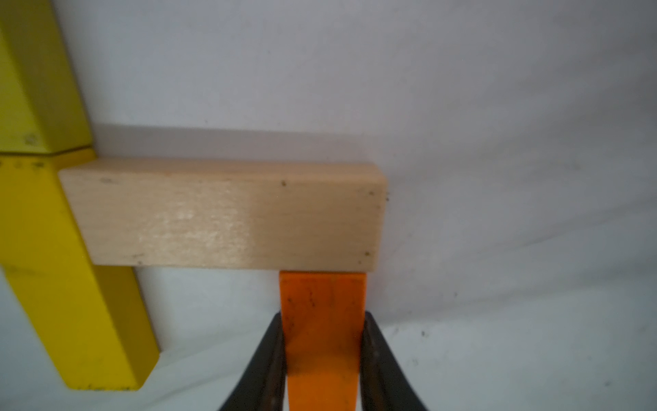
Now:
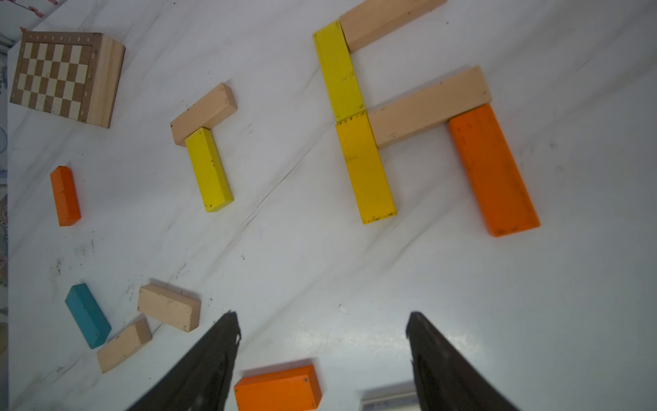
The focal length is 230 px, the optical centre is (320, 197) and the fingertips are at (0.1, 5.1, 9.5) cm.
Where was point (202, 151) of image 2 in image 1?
out of view
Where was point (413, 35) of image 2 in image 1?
out of view
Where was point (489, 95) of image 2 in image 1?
[373, 260]
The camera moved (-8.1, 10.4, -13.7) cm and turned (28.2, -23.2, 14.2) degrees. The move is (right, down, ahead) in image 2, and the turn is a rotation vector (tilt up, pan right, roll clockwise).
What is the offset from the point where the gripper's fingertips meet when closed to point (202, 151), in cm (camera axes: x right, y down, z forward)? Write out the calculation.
Same point in image 1: out of view, so can't triangulate
Depth by eye ≈ 26.7 cm
Right of the camera ≈ -13.8 cm
Down from the camera ≈ -5.0 cm
Offset = (right, down, depth) - fingertips = (-13.8, -5.0, 26.7) - (0.1, 5.1, 9.5) = (-13.9, -10.1, 17.2) cm
Between the fingers? no
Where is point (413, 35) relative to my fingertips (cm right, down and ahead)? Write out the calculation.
Same point in image 1: out of view, so can't triangulate
Depth by eye ≈ 20.8 cm
Right of the camera ≈ 8.4 cm
Down from the camera ≈ -13.7 cm
Offset = (right, down, depth) - fingertips = (8.4, -13.7, 20.8) - (0.1, 5.1, 9.5) = (8.3, -18.8, 11.3) cm
Between the fingers? no
